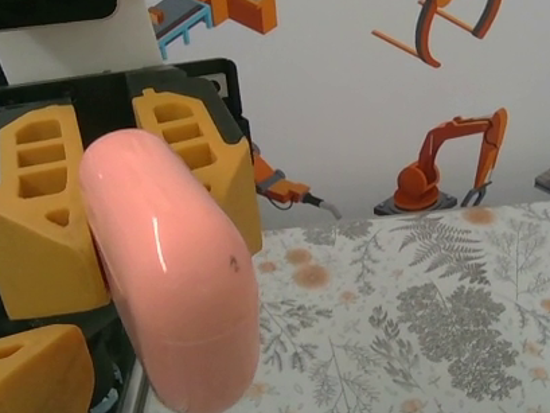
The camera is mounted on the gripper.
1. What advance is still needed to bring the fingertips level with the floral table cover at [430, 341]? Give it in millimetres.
299 millimetres.
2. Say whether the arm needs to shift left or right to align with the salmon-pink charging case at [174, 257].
Left.
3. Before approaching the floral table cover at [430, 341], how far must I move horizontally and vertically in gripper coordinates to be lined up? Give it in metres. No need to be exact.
Right: 0.08 metres, then down: 0.30 metres.
